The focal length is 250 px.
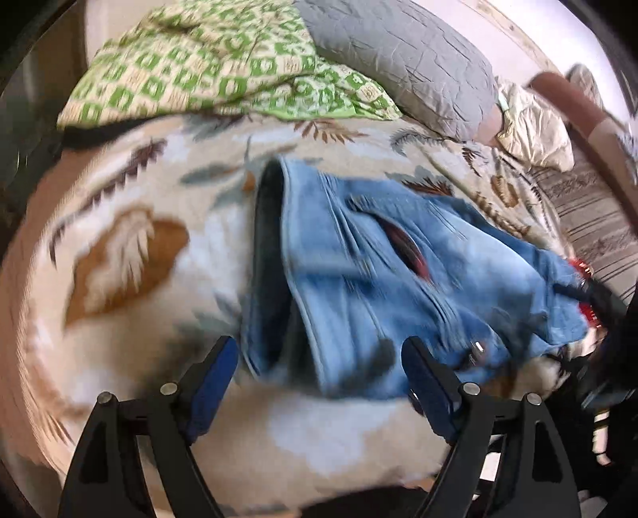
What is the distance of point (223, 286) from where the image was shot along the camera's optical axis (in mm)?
185

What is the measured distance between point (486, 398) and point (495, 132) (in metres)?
0.908

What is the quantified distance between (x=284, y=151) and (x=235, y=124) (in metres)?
0.105

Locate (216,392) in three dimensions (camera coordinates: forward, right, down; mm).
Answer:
(81, -39, 46)

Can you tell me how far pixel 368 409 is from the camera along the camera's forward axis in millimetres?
166

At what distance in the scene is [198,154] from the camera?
26.3cm

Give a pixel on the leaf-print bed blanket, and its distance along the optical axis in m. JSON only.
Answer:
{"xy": [119, 247], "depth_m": 0.172}

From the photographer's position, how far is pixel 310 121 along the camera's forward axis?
347 mm

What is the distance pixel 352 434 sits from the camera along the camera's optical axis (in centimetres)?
15.5

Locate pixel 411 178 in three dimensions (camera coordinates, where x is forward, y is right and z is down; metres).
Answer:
(0.338, 0.144, -0.146)

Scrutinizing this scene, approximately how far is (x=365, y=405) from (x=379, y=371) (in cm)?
5.6

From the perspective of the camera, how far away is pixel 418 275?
182 mm

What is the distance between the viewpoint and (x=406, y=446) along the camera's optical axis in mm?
158

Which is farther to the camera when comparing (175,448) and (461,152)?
(461,152)

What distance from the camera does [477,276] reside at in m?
0.222

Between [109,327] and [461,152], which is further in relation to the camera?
[461,152]

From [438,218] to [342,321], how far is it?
0.581 ft

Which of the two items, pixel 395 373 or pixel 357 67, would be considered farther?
pixel 357 67
